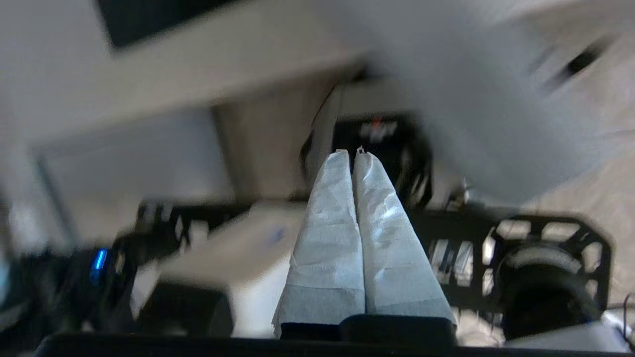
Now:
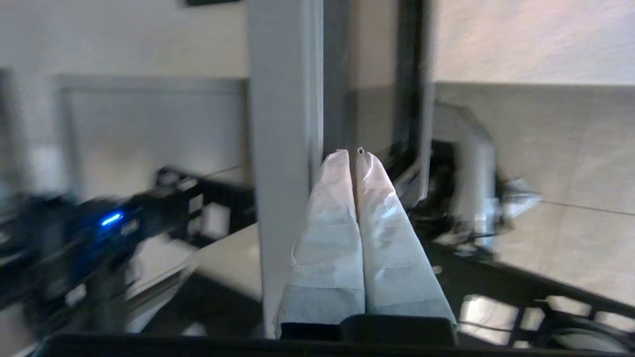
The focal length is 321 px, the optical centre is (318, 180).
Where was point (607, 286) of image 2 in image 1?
[598, 207]
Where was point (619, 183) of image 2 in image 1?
[579, 106]
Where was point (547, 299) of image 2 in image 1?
[495, 226]
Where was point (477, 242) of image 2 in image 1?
[464, 196]
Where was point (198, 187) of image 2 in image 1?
[174, 212]
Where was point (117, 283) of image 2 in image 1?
[123, 316]
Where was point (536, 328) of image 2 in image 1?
[491, 255]
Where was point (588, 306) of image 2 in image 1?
[528, 222]
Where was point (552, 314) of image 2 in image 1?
[501, 239]
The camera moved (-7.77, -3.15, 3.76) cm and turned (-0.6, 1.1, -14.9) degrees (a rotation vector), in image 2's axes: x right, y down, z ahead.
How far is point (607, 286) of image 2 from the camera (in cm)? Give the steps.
Same point in image 1: (598, 207)
Lens distortion: small
Corrected for the turn = (598, 207) rotated by (0.6, -1.1, 14.9) degrees = (571, 272)
Disparity in x = 571 - 607 = -36 px
Pixels from centre = 571 - 318 = 253 px
Depth = (focal length · move right - pixels from centre · move ahead) / disparity = (321 · (-7.77) - 253 · 3.76) / (-36) = (-2494.17 - 951.28) / (-36) = -3445.45 / (-36) = 95.7 cm
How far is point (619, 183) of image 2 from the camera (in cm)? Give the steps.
Same point in image 1: (579, 106)
Lens distortion: small
Corrected for the turn = (579, 106) rotated by (0.6, -1.1, 14.9) degrees = (580, 172)
Disparity in x = 580 - 619 = -39 px
Pixels from centre = 580 - 318 = 262 px
Depth = (focal length · move right - pixels from centre · move ahead) / disparity = (321 · (-7.77) - 262 · 3.76) / (-39) = (-2494.17 - 985.12) / (-39) = -3479.29 / (-39) = 89.2 cm
